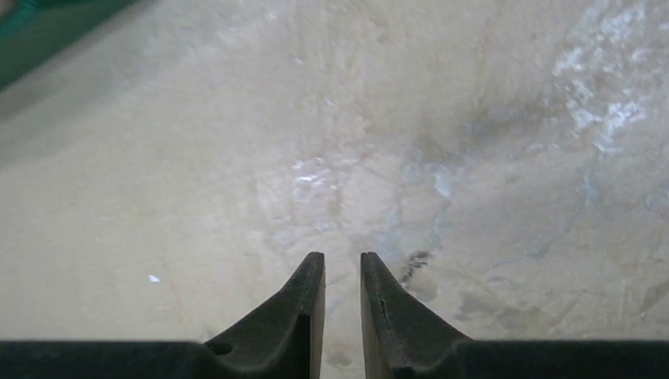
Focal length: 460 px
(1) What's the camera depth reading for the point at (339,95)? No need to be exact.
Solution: 18 centimeters.
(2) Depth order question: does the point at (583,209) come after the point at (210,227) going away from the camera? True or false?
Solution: False.
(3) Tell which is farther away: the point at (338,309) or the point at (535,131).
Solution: The point at (338,309).
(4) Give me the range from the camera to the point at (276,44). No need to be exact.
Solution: 17 centimeters.
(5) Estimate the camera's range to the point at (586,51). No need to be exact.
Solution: 15 centimeters.
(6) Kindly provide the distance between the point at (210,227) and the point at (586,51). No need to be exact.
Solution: 17 centimeters.
